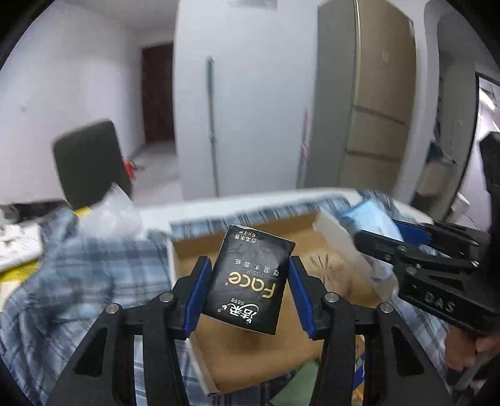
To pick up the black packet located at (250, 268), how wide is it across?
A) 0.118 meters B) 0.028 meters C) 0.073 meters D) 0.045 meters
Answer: D
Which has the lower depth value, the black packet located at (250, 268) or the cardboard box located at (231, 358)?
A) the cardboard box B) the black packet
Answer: B
